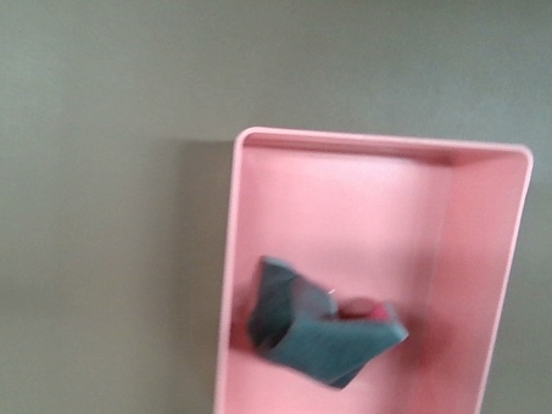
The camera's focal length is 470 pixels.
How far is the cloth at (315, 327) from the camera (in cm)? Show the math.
True size ≈ 12.1 cm
Edges: (255, 303), (380, 354)
Apparent size = √((380 − 255)² + (354 − 303)²) = 135 px
Distance = focal length × true size ÷ apparent size = 470 × 12.1 ÷ 135 = 42.1 cm
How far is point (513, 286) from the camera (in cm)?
51.5
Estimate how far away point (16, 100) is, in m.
0.441
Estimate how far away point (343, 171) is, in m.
0.476
